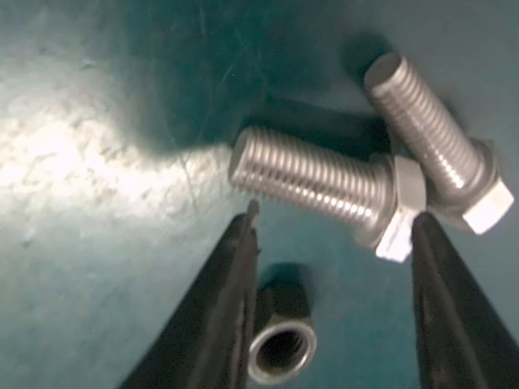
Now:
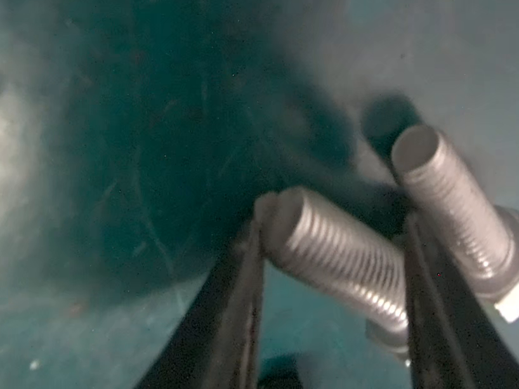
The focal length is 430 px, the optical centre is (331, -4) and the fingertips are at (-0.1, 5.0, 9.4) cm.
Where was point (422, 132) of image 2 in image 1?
[391, 58]
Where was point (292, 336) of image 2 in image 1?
[293, 246]
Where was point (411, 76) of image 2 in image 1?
[380, 11]
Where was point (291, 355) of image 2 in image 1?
[294, 263]
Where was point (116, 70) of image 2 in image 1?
out of view
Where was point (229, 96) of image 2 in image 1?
[222, 20]
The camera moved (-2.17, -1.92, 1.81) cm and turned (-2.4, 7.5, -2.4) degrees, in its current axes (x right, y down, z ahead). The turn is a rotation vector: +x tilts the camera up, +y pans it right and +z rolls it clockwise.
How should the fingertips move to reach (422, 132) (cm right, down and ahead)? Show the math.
Match in image 1: (391, 58)
Lens distortion: small
Without the rotation = (391, 58) rotated by (2.4, -7.5, 2.4) degrees = (332, 40)
Parallax in y = 40 - 132 = -92 px
Pixels from centre = 40 - (-4) = 44 px
Depth = (focal length * move down - pixels from centre * move ahead) / parallax = (430 * (-1.92) - 44 * 1.81) / (-92) = (-825.6 - 79.64) / (-92) = -905.24 / (-92) = 9.8 cm
Right of the camera ≈ 2.1 cm
Down from the camera ≈ 2.9 cm
Offset = (right, down, depth) - fingertips = (2.1, 2.9, 9.8) - (-0.1, 5.0, 9.4) = (2.2, -2.1, 0.4) cm
Between the fingers? maybe
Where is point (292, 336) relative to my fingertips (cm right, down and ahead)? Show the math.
Match in image 1: (293, 246)
Lens distortion: small
Without the rotation = (293, 246) rotated by (2.4, -7.5, 2.4) degrees = (227, 225)
Parallax in y = 225 - 336 = -111 px
Pixels from centre = 225 - (-4) = 229 px
Depth = (focal length * move down - pixels from centre * move ahead) / parallax = (430 * (-1.92) - 229 * 1.81) / (-111) = (-825.6 - 414.49) / (-111) = -1240.09 / (-111) = 11.2 cm
Right of the camera ≈ -1.0 cm
Down from the camera ≈ 8.3 cm
Offset = (right, down, depth) - fingertips = (-1.0, 8.3, 11.2) - (-0.1, 5.0, 9.4) = (-0.9, 3.3, 1.8) cm
Between the fingers? no
